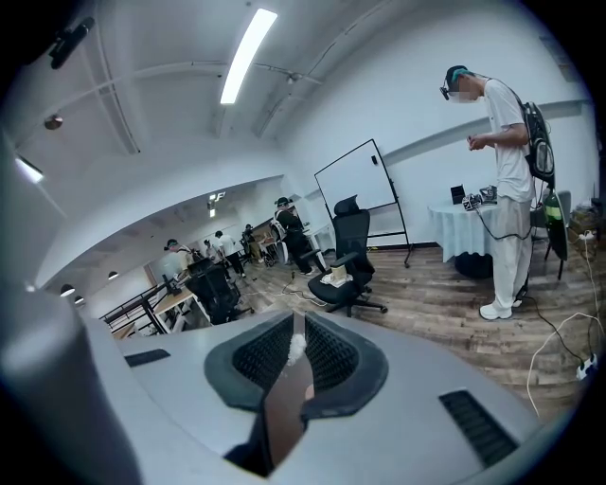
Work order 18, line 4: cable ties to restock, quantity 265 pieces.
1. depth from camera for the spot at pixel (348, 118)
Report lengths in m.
1.69
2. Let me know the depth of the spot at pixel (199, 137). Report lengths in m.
2.00
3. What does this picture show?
A fisheye view past a gripper's dark jaws into a white-walled room where several people stand among office chairs, tables and a whiteboard.
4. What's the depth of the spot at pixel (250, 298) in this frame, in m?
2.61
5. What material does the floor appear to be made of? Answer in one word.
Wood
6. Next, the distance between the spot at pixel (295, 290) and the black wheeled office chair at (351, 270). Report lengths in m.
1.48
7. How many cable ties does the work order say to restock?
The work order says to restock 265 pieces.
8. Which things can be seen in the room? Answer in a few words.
People, office chairs, a whiteboard, tables, a backpack, cables
